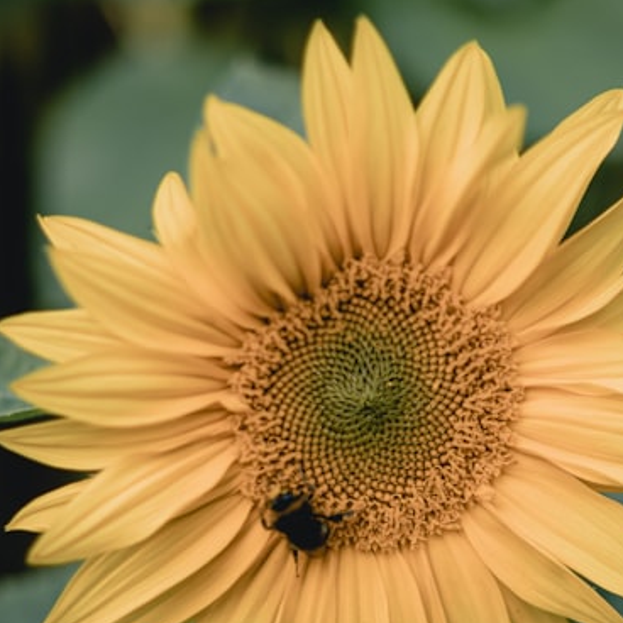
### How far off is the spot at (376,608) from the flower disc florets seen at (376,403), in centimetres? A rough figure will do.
The vector from the flower disc florets seen at (376,403) to the spot at (376,608) has a length of 4 centimetres.

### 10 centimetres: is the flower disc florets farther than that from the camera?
yep

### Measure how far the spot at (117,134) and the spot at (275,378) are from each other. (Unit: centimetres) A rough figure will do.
The segment joining the spot at (117,134) and the spot at (275,378) has a length of 19 centimetres.

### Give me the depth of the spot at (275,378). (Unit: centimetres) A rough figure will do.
The distance between the lens and the spot at (275,378) is 29 centimetres.

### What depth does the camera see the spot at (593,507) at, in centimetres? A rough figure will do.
Relative to the camera, the spot at (593,507) sits at a depth of 27 centimetres.

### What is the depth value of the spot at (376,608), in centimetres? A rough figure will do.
The camera sees the spot at (376,608) at a depth of 27 centimetres.

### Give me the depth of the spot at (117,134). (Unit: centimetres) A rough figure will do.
The photo places the spot at (117,134) at a depth of 45 centimetres.

